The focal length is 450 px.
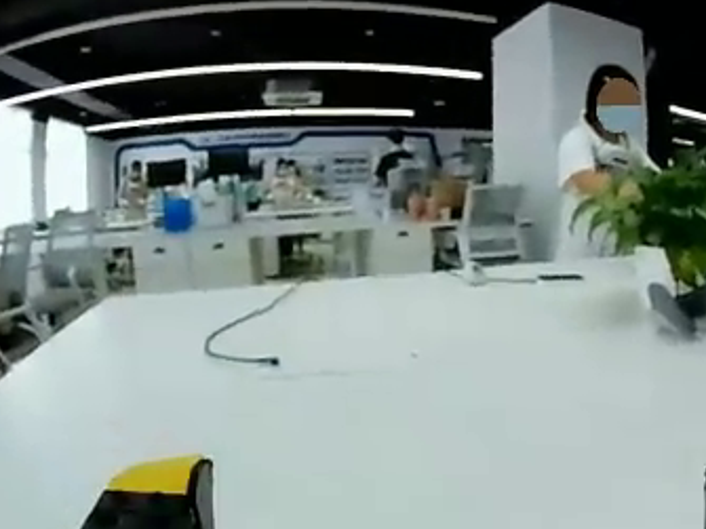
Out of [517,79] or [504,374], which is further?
[517,79]

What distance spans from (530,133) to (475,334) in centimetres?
297.7

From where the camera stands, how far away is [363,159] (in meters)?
5.241

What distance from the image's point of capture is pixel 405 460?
38.1 cm

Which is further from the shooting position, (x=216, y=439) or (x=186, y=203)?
(x=186, y=203)

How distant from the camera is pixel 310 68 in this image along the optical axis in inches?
185.33

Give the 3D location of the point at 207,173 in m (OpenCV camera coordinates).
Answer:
(-1.821, -1.061, 5.193)

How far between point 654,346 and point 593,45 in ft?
10.434

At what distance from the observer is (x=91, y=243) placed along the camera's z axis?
2.532 m

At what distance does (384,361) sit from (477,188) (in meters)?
2.424

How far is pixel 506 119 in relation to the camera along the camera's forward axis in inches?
140.00

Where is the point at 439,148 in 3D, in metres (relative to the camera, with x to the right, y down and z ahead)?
(1.019, -1.408, 5.211)

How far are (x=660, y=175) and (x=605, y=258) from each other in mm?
720

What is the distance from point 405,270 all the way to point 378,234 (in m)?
0.298

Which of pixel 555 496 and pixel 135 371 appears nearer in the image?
pixel 555 496

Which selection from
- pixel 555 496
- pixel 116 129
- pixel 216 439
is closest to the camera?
pixel 555 496

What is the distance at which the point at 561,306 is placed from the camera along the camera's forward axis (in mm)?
816

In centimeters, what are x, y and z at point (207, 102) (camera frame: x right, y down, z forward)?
(-189.8, -193.8, 509.7)

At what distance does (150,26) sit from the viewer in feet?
11.331

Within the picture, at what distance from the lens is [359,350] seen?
0.672 meters

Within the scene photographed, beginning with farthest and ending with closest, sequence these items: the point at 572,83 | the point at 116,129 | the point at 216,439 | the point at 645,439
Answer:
the point at 116,129, the point at 572,83, the point at 216,439, the point at 645,439

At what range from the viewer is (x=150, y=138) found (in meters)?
5.154

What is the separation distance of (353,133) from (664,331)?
4.841 metres
